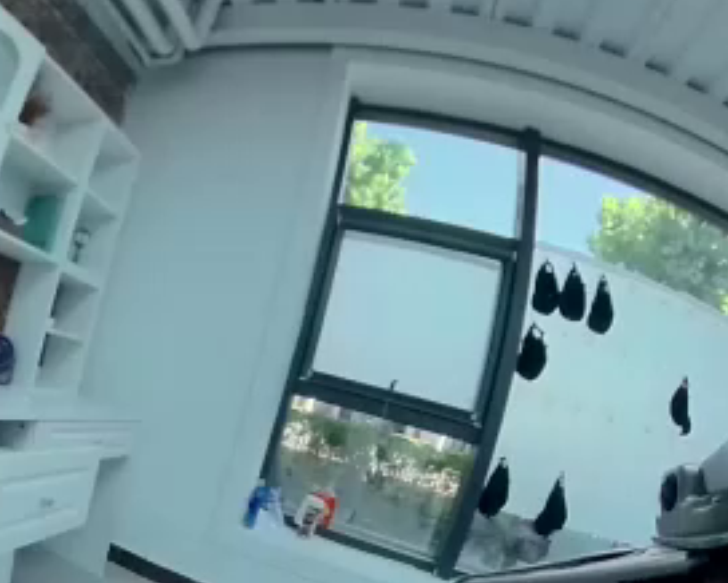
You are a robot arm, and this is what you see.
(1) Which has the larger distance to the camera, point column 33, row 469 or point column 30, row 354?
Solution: point column 30, row 354
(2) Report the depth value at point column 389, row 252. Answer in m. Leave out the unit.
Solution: 2.10
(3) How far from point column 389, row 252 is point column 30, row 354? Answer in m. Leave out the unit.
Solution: 1.65
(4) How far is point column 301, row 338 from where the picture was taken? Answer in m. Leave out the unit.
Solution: 1.85
